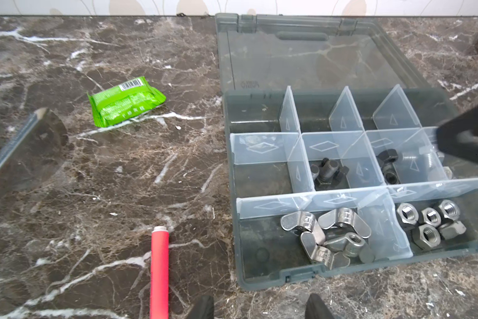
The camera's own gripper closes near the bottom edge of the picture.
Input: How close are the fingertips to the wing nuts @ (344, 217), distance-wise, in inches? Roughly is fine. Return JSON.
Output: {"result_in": 7}
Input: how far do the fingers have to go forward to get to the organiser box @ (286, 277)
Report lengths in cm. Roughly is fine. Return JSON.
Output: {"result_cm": 7}
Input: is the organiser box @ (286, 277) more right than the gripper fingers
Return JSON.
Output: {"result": true}
